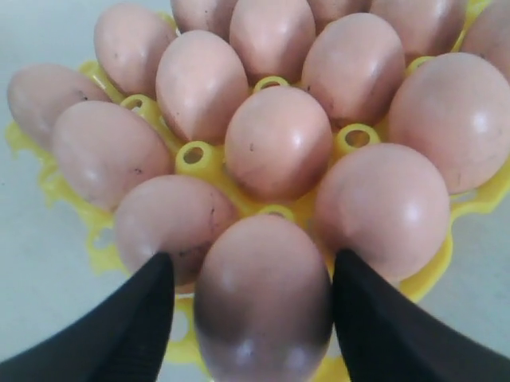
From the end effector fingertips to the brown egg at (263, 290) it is 21 millimeters.
